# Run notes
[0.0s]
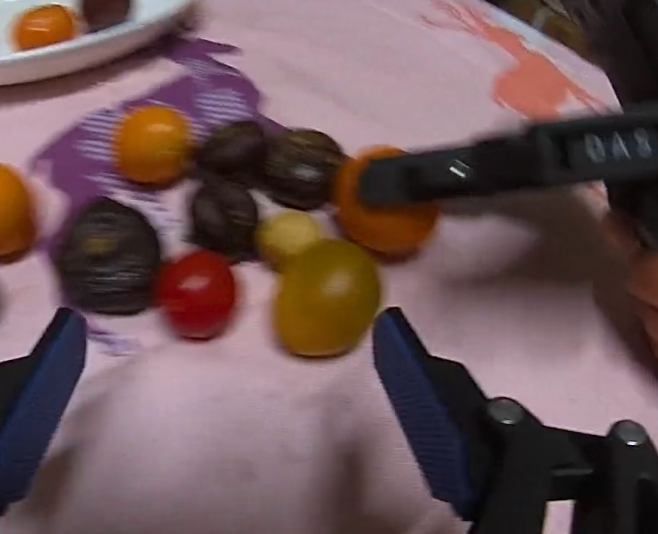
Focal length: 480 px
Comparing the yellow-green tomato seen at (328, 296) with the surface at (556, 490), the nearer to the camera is the surface at (556, 490).
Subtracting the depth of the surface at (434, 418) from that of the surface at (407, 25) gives 10.5 in.
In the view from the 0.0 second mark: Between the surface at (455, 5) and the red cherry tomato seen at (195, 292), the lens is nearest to the red cherry tomato seen at (195, 292).
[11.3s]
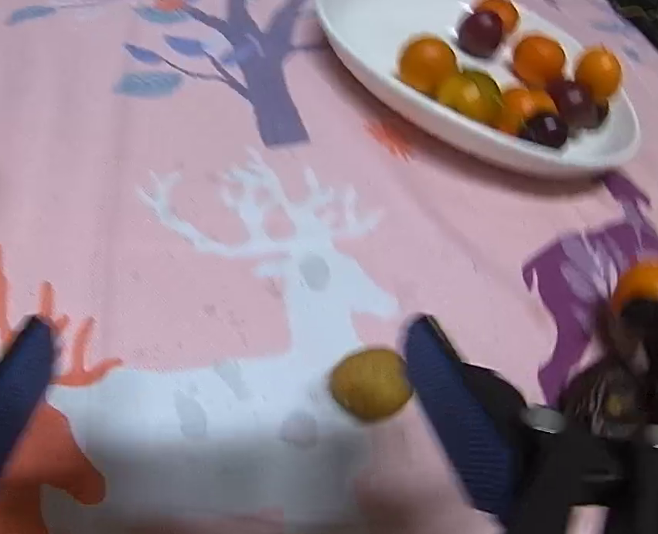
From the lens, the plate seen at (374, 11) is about 13.0 in away.
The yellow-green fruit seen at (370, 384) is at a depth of 6.1 in.
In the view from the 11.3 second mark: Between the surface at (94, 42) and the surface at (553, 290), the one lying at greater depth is the surface at (94, 42).
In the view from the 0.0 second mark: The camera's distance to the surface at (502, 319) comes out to 7.7 in.
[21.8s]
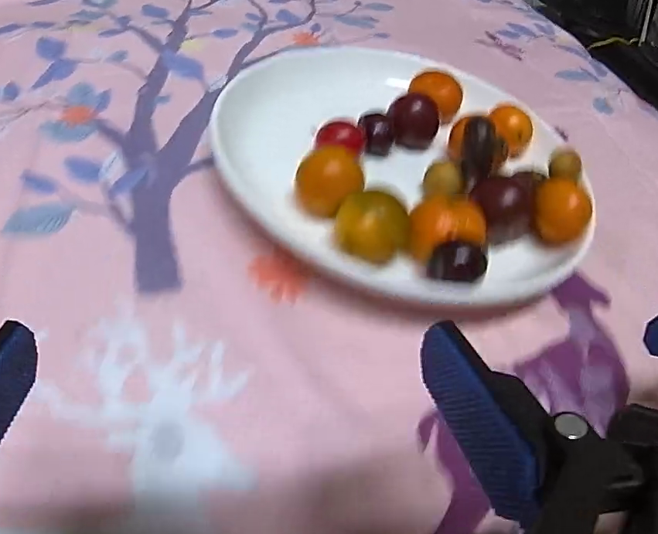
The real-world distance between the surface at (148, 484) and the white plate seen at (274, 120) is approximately 9.5 in.
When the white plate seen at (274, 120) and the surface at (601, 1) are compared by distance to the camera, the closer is the white plate seen at (274, 120).
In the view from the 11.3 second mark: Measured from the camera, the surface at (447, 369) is 3.9 in away.
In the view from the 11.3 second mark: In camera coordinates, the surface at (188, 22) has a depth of 11.4 in.
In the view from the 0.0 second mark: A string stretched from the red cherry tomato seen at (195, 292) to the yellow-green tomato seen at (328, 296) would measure 1.7 in.
